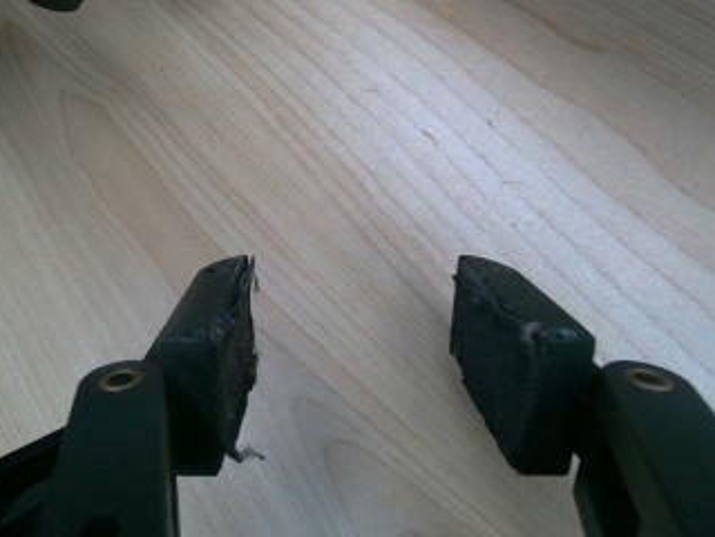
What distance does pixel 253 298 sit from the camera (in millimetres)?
149

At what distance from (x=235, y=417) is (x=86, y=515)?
37 millimetres

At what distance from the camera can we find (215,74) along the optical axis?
172 mm

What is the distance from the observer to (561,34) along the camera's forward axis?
14.4 centimetres

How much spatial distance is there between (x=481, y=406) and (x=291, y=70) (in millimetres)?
126

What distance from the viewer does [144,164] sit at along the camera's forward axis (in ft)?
0.561

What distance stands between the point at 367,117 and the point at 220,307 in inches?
3.76

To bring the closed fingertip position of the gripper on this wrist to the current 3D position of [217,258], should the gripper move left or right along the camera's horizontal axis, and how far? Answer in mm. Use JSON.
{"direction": "left", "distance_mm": 44}

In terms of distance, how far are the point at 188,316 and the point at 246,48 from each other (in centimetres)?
13.0

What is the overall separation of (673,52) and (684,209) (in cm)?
4.3

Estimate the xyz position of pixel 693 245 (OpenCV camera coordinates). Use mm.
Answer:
(81, -6, 124)

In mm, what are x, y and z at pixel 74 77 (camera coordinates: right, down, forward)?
(-117, -79, 190)

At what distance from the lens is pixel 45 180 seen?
0.182 m

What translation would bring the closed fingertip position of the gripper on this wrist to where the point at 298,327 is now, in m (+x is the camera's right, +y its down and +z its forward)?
(-0.016, 0.011, 0.031)

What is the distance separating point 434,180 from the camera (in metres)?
0.143

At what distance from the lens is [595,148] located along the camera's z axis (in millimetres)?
135

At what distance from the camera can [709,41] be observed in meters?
0.134

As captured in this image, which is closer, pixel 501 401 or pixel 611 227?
pixel 501 401

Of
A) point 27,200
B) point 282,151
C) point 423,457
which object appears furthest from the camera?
point 27,200

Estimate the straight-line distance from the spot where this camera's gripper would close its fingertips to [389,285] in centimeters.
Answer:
2.9

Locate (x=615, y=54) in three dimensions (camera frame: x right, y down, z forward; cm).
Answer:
(7.0, -5.9, 13.9)

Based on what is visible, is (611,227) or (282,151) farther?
(282,151)

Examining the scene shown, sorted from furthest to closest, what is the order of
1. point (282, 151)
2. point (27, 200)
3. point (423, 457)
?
point (27, 200) → point (282, 151) → point (423, 457)

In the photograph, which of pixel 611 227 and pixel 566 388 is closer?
pixel 566 388

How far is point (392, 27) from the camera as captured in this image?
0.158 metres

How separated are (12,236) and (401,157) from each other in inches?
6.09

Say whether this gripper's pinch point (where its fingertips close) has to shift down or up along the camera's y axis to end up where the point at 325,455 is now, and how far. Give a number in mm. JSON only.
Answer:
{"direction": "down", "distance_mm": 45}
